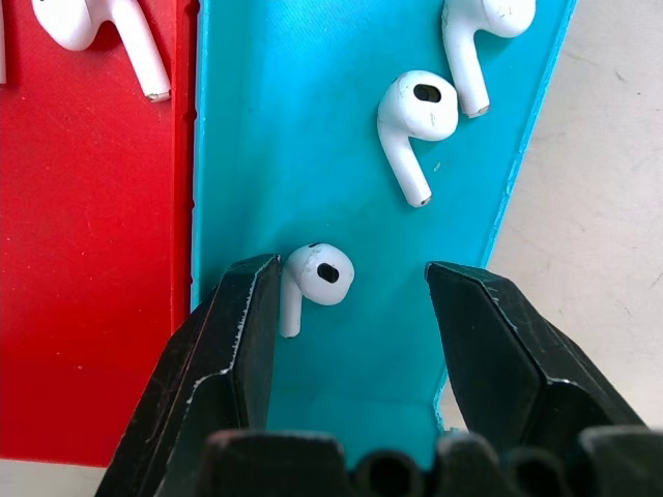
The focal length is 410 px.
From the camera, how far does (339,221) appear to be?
0.347 ft

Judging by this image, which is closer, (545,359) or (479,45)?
(545,359)

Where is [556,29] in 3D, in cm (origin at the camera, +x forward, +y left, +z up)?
(9.0, -5.2, 4.8)

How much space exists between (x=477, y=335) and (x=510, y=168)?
0.160 ft

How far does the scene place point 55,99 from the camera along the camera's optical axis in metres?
0.10

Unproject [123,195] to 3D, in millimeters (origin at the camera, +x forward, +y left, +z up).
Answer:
(103, 51, 13)

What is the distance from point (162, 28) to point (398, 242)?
0.248ft

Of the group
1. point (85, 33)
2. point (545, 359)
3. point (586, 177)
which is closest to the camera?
point (545, 359)

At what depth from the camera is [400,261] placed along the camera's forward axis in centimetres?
11.0

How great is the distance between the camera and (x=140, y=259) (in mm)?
110

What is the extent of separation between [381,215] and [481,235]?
2.8cm

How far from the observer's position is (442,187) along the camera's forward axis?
10.3cm

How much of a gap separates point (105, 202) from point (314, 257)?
0.06 meters

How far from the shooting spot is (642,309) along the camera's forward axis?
12.0 cm

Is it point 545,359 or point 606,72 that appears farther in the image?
point 606,72

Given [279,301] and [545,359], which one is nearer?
[545,359]

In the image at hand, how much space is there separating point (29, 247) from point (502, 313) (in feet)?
0.39

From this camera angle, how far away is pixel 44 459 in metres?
0.10

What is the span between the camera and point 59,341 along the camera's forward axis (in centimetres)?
12.2

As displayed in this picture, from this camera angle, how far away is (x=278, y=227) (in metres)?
0.11

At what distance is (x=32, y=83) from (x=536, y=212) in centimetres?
12.8

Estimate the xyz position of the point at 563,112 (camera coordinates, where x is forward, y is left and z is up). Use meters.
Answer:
(0.096, -0.056, 0.032)

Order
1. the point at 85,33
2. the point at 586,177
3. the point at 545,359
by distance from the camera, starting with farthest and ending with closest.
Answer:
the point at 586,177 → the point at 85,33 → the point at 545,359
